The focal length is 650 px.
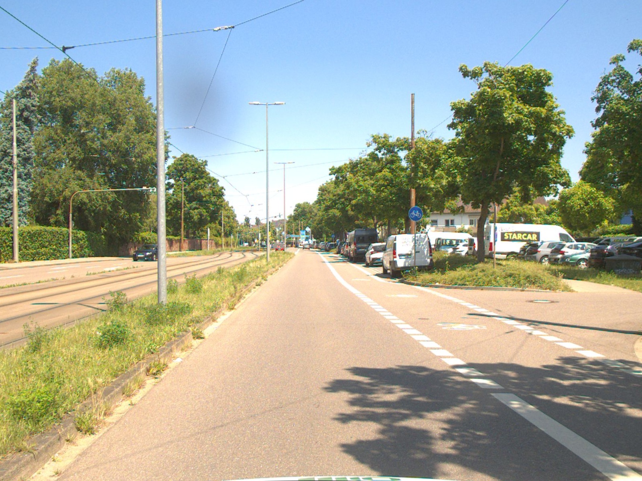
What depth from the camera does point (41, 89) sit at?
197 feet

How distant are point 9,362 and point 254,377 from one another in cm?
264

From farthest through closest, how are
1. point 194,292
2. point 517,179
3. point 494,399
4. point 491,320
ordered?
point 517,179 → point 194,292 → point 491,320 → point 494,399

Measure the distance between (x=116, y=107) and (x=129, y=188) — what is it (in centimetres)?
863

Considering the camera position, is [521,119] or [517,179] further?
[517,179]

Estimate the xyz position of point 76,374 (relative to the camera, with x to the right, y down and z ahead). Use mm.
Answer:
(-2390, 1245, 6304)

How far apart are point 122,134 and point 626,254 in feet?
146

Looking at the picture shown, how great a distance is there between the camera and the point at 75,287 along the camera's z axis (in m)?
23.0

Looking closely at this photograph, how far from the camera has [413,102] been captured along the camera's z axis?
4379cm

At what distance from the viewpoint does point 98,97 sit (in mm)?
57421

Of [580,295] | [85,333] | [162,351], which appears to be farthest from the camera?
[580,295]

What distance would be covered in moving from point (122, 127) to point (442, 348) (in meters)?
53.3

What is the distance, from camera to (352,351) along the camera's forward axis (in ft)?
30.6

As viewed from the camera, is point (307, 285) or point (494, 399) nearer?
point (494, 399)

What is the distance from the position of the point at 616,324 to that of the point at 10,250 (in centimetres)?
4055

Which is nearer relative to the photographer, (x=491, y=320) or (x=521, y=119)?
(x=491, y=320)

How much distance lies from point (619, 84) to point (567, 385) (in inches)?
812

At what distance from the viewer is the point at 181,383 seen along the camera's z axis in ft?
22.7

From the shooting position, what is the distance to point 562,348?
392 inches

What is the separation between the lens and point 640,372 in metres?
8.15

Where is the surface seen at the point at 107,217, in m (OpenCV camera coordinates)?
(-19.72, -2.08, 59.57)

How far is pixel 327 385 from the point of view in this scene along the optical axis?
7.06 m

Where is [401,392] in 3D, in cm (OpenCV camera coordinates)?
(84, 151, 678)
